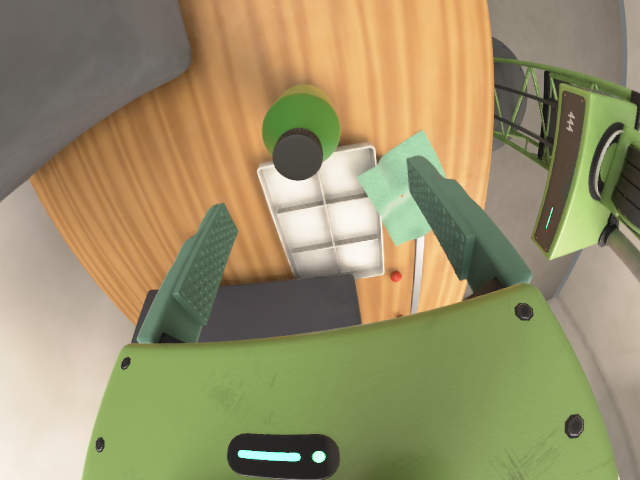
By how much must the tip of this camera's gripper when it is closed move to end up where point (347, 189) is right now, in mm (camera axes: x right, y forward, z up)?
(53, 334, 69)

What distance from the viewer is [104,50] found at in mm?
129

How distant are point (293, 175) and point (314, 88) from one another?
188mm

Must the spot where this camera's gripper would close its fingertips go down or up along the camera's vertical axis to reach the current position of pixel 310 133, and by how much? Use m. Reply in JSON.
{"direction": "up", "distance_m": 0.061}

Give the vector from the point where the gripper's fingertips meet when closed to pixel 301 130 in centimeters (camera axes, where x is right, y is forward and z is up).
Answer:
(-1.2, 5.4, 6.3)

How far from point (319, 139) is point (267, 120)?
64 mm

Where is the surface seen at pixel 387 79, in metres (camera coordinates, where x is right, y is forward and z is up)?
(0.108, 0.358, 0.257)

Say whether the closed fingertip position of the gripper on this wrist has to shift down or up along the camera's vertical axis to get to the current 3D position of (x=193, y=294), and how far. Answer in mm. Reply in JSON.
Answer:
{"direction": "down", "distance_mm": 47}

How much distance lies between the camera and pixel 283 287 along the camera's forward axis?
53.5 centimetres

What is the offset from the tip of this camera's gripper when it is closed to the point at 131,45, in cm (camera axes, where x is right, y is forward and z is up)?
(-18.5, 1.8, 16.9)

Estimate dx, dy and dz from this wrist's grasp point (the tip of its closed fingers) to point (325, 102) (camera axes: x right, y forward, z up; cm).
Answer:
(0.8, 9.9, 11.6)

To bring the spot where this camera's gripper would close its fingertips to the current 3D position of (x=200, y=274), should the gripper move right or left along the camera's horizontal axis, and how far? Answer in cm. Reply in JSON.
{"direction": "left", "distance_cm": 5.1}

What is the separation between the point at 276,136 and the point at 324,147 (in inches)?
1.82

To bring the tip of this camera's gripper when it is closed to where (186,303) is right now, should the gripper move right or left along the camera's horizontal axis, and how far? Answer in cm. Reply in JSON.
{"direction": "left", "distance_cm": 5.1}

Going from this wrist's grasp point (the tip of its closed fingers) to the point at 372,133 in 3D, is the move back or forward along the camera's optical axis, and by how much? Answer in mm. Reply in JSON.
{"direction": "forward", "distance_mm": 272}

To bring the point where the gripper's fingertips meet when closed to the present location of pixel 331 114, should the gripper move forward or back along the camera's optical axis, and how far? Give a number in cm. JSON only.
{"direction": "forward", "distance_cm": 9.9}

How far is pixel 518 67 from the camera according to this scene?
0.652 meters

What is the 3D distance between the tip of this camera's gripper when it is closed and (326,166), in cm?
32.2

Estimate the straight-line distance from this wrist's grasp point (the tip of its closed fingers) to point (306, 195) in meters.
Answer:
0.344

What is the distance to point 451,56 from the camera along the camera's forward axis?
32.5 cm
